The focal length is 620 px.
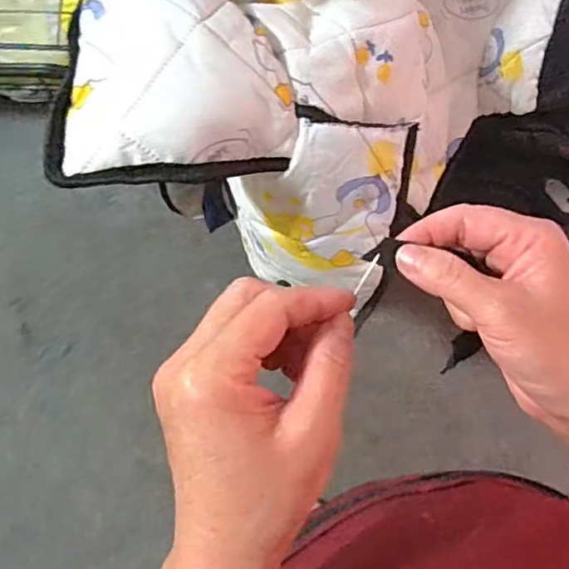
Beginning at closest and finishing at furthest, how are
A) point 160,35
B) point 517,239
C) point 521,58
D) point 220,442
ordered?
point 220,442 < point 517,239 < point 160,35 < point 521,58

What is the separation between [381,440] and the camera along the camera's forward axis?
1.393m

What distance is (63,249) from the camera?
1685 millimetres

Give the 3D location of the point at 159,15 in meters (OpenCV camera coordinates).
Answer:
(-0.117, -0.258, 0.589)

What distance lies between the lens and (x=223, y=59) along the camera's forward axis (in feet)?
1.923

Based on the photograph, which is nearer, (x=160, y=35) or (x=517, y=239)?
(x=517, y=239)

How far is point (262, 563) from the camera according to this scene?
26.6 centimetres

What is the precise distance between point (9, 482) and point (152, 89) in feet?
3.829

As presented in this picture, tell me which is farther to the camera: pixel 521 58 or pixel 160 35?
pixel 521 58

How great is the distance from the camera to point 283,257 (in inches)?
32.44

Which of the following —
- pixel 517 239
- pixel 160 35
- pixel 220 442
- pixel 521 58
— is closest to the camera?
pixel 220 442

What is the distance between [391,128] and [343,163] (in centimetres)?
7.6

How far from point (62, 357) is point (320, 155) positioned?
1.091 m

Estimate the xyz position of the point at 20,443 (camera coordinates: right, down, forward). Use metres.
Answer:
(-0.551, 0.328, 1.491)

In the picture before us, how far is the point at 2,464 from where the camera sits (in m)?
1.501

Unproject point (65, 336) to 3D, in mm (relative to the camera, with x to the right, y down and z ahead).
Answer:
(-502, 112, 1588)

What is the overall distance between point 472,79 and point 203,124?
0.479 metres

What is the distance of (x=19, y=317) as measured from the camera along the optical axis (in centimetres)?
167.1

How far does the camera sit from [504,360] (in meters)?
0.281

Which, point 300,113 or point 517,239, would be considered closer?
point 517,239

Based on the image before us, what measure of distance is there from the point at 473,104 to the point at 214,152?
47.7 cm

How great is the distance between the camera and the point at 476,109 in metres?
0.894

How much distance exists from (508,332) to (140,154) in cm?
40.1
